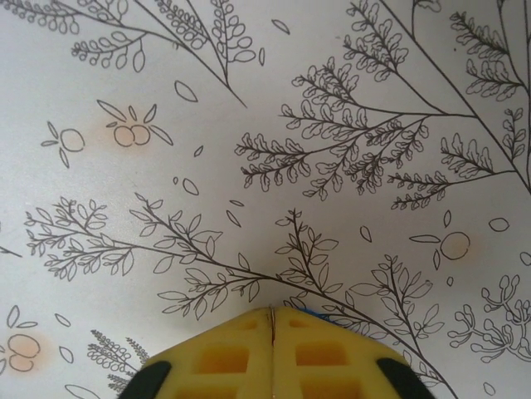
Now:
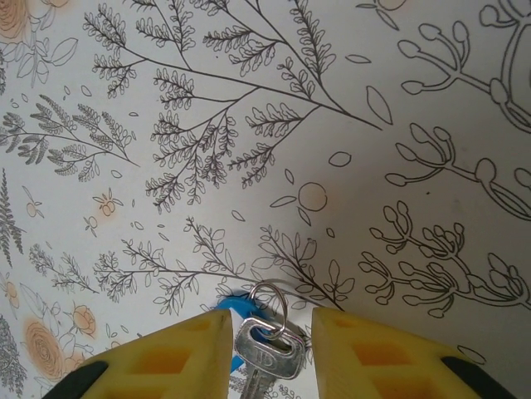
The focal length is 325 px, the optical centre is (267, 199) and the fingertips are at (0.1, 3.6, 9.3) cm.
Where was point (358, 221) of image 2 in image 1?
[478, 280]
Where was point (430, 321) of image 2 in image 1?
[478, 364]
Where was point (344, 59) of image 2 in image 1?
out of view
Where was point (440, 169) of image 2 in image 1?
out of view
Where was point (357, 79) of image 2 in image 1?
out of view
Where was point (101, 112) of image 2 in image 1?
out of view
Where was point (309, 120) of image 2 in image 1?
[498, 178]
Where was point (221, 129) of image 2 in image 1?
[407, 133]
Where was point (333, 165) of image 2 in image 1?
[490, 226]
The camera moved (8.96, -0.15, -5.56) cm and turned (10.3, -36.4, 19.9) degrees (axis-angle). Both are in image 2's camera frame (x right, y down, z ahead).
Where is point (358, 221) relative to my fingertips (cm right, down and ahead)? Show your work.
Match in image 1: (478, 280)
Lens distortion: small
Corrected for the turn = (478, 280) rotated by (-10.3, 36.4, -19.9) degrees = (1288, 242)
Shift in x = 1288 − 358 = 930 px
Pixels from centre = 1288 − 267 = 1021 px
Depth = (focal length × move right − pixels from centre × move ahead) / shift = (325 × 8.96 − 1021 × (-5.56)) / 930 = (2912 − (-5676.76)) / 930 = 8588.76 / 930 = 9.2 cm
Right of the camera = (x − centre x) × depth / focal length = (358 − 267) × 9.2 / 325 = 2.6 cm
Down from the camera = (y − centre y) × depth / focal length = (221 − 199) × 9.2 / 325 = 0.6 cm
From the fingertips = (right, down, depth) − fingertips = (2.6, 0.6, 9.2) − (0.1, 3.6, 9.3) = (2.5, -3.0, -0.1) cm
Between the fingers? no
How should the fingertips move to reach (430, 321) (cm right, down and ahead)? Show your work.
Match in image 1: (478, 364)
Lens distortion: small
Corrected for the turn = (478, 364) rotated by (-10.3, 36.4, -19.9) degrees = (1599, 512)
Shift in x = 1599 − 430 = 1169 px
Pixels from centre = 1599 − 267 = 1332 px
Depth = (focal length × move right − pixels from centre × move ahead) / shift = (325 × 8.96 − 1332 × (-5.56)) / 1169 = (2912 − (-7405.92)) / 1169 = 10317.92 / 1169 = 8.8 cm
Right of the camera = (x − centre x) × depth / focal length = (430 − 267) × 8.8 / 325 = 4.4 cm
Down from the camera = (y − centre y) × depth / focal length = (321 − 199) × 8.8 / 325 = 3.3 cm
From the fingertips = (right, down, depth) − fingertips = (4.4, 3.3, 8.8) − (0.1, 3.6, 9.3) = (4.3, -0.3, -0.5) cm
Between the fingers? maybe
